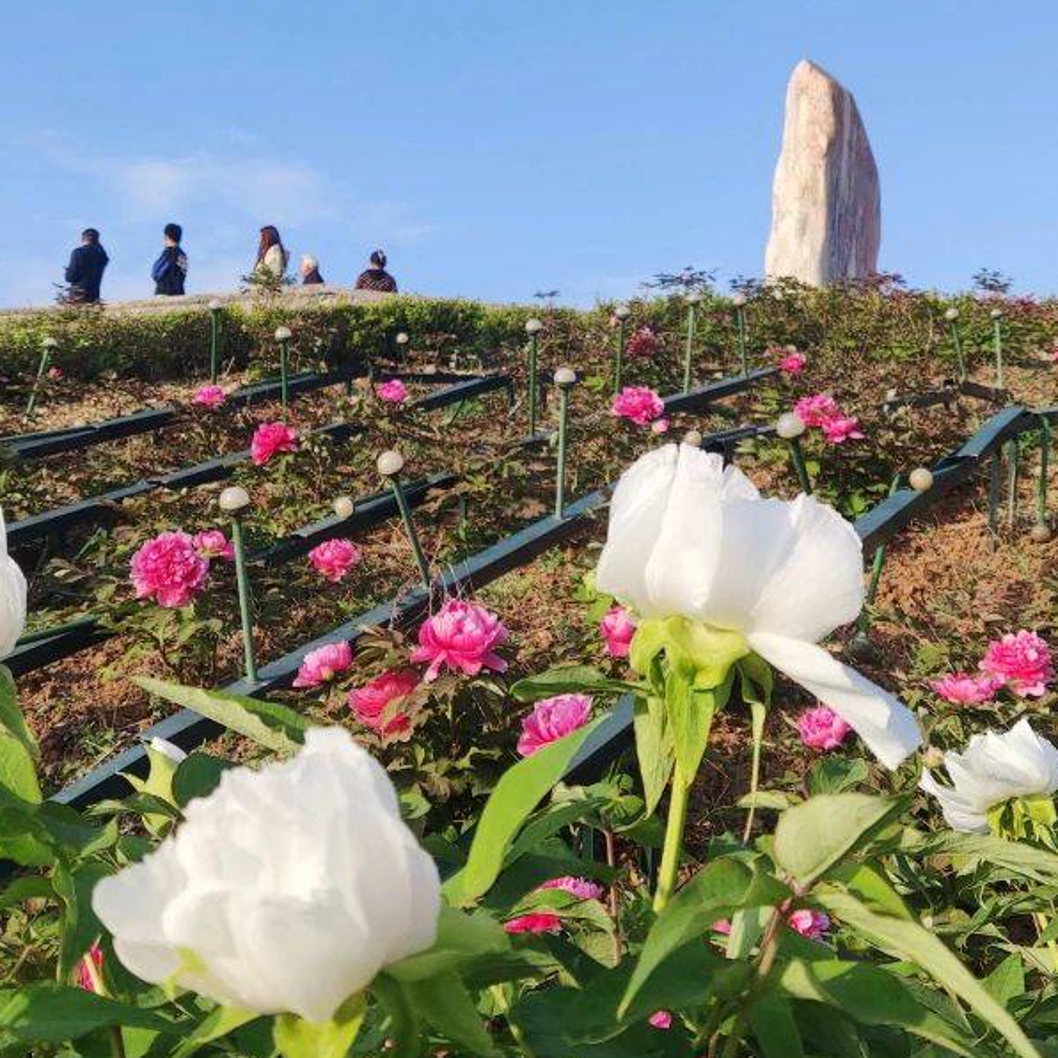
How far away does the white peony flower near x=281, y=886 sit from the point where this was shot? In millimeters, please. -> About 734 millimeters.
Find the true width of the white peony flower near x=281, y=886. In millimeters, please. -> roughly 140 millimeters
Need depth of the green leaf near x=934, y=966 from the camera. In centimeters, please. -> About 75.3 centimeters.
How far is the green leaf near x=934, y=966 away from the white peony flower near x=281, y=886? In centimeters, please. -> approx 29.6 centimeters
